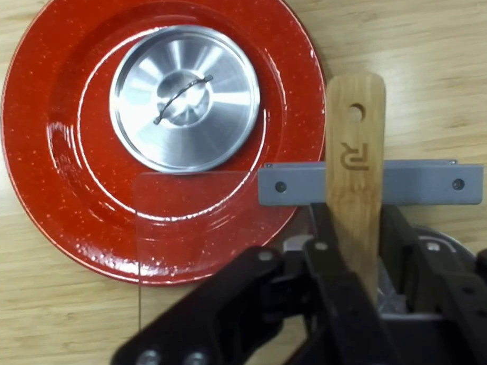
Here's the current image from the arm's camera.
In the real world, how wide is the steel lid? 0.120 m
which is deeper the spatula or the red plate the red plate
